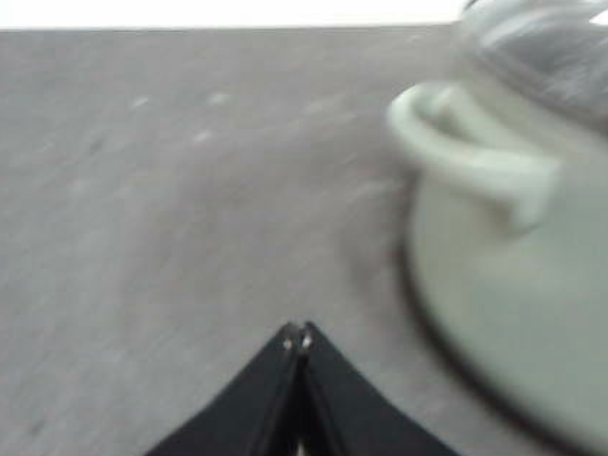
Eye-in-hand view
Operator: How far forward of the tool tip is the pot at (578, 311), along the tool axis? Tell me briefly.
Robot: Looks like 8.4 centimetres.
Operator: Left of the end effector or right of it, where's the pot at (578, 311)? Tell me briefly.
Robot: Confirmed: right.
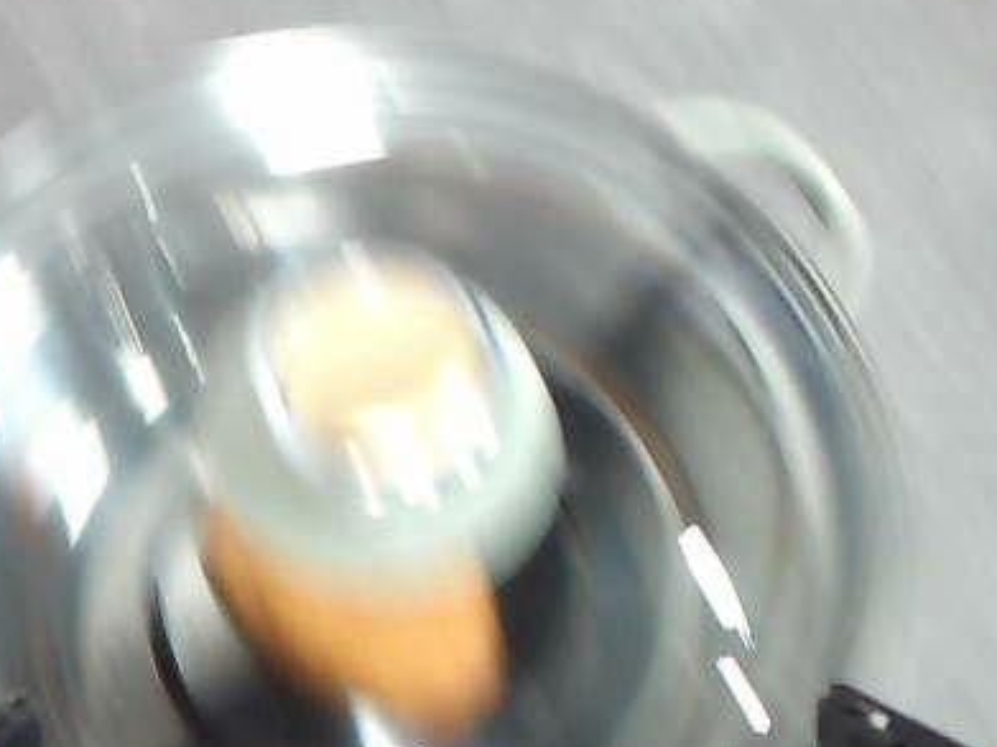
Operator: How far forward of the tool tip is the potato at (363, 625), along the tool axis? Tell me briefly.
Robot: Looks like 13.5 centimetres.
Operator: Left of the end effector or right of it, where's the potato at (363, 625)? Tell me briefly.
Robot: Confirmed: left.
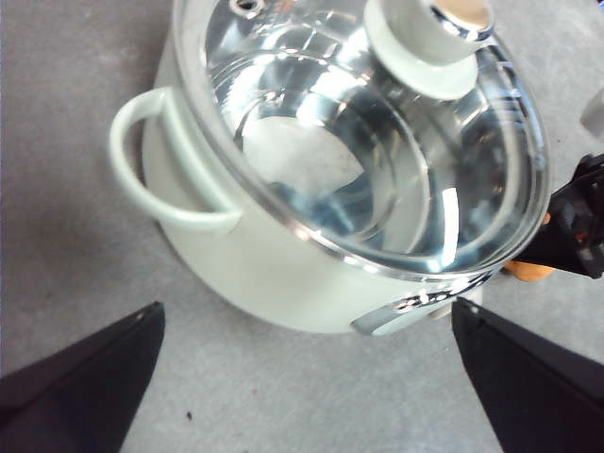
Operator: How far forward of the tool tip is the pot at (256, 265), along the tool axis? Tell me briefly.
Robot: Looks like 8.6 centimetres.
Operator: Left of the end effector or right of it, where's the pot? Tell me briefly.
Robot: Confirmed: left.
